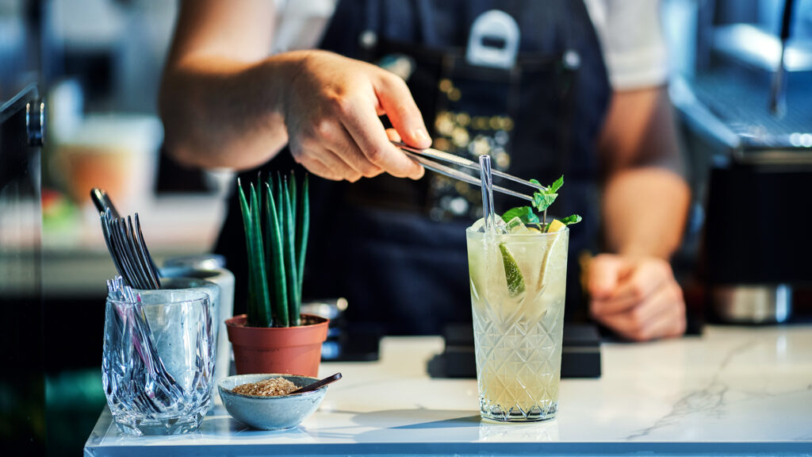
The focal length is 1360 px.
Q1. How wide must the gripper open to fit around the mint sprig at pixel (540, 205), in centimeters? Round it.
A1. 5 cm.

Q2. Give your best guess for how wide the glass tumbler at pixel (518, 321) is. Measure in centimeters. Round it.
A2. 7 cm.

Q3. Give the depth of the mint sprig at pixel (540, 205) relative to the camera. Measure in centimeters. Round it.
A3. 108 cm.

